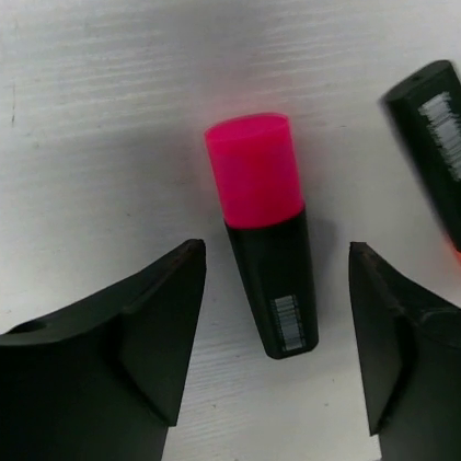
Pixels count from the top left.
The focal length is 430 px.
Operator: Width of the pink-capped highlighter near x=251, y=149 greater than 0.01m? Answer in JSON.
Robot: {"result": true}
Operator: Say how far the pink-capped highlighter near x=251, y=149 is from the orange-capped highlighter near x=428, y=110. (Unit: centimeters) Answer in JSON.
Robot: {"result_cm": 5.8}
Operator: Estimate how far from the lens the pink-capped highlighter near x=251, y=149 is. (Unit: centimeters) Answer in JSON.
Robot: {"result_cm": 12.7}
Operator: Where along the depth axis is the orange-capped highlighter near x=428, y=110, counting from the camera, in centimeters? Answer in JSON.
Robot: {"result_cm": 13.6}
